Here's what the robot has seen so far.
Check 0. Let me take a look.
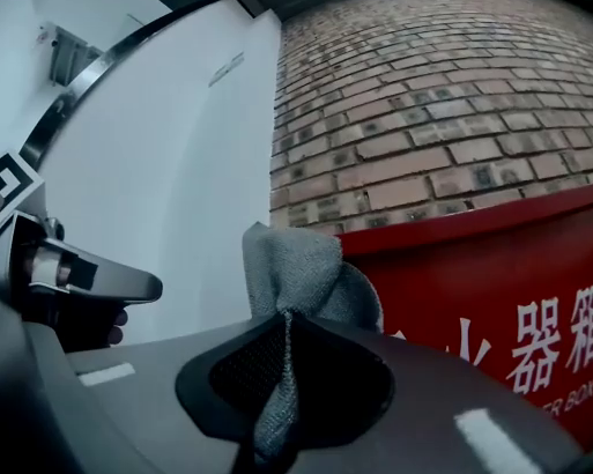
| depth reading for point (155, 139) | 37cm |
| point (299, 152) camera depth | 44cm |
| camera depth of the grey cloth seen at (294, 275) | 12cm |
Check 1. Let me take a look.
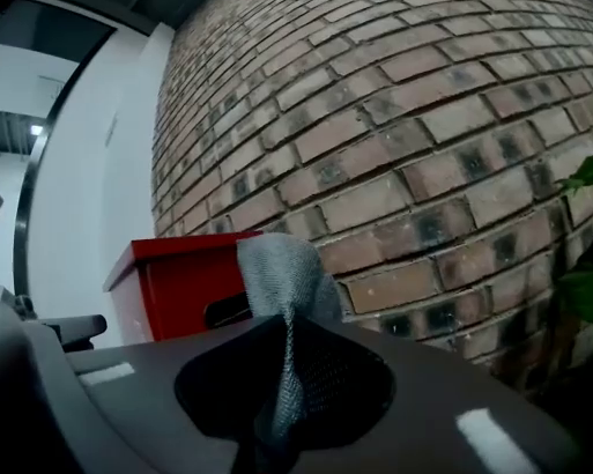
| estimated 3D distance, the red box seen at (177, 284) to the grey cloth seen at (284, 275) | 11cm |
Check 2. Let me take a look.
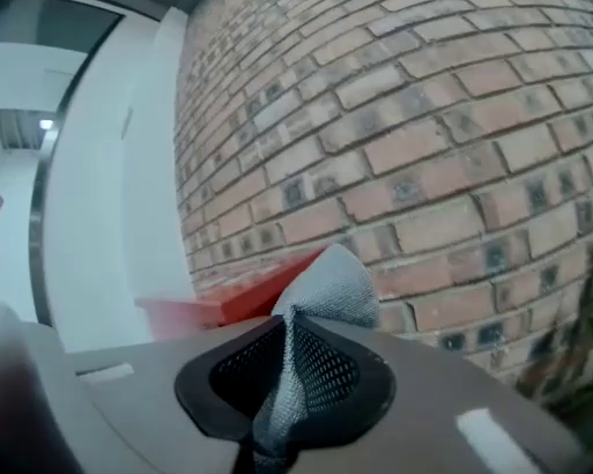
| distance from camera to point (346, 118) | 24cm |
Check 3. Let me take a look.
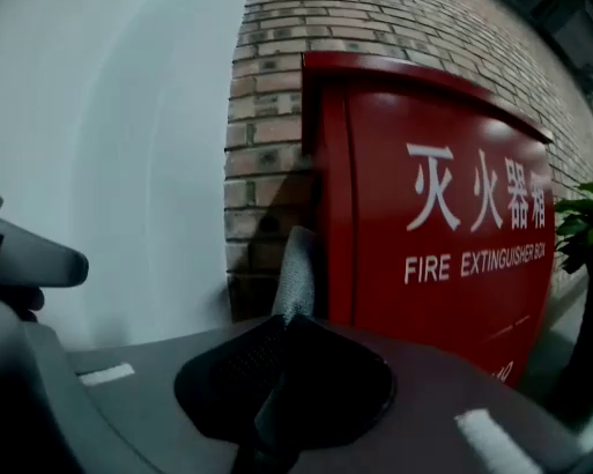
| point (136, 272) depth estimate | 16cm |
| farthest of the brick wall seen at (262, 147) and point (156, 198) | The brick wall seen at (262, 147) |
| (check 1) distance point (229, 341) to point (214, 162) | 41cm |
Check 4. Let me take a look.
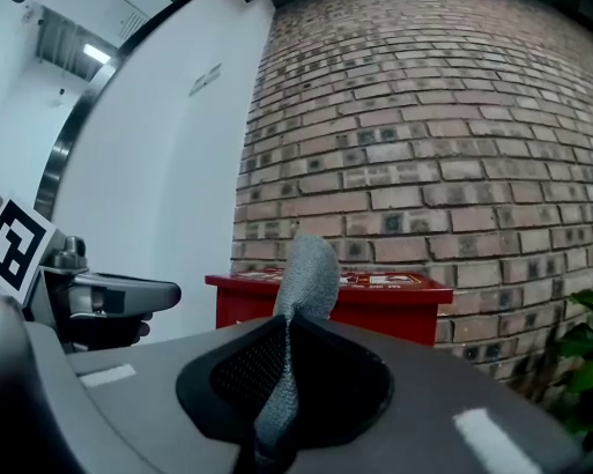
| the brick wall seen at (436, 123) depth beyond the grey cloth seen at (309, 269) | 21cm |
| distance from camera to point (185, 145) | 52cm |
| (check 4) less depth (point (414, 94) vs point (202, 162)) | Point (414, 94) |
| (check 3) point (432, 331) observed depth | 11cm |
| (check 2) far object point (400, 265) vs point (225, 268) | Point (225, 268) |
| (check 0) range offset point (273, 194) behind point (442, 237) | 36cm |
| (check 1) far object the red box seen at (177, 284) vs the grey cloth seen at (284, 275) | The red box |
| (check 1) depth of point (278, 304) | 12cm |
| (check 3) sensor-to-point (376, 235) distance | 11cm |
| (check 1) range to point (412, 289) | 20cm |
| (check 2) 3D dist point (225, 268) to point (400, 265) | 38cm |
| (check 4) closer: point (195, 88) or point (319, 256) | Point (319, 256) |
